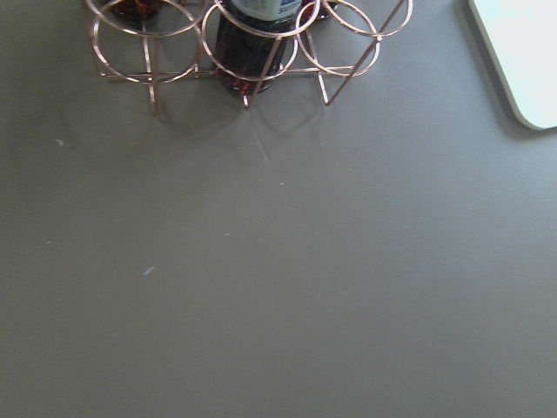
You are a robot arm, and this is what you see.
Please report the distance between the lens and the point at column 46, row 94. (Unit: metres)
About 0.363 m
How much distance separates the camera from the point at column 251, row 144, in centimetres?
About 40.2 cm
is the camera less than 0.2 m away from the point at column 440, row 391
Nope
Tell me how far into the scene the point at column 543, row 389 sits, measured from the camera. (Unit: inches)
About 16.2 in
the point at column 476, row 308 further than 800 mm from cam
Nope
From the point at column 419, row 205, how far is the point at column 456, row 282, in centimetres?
About 8.8 cm
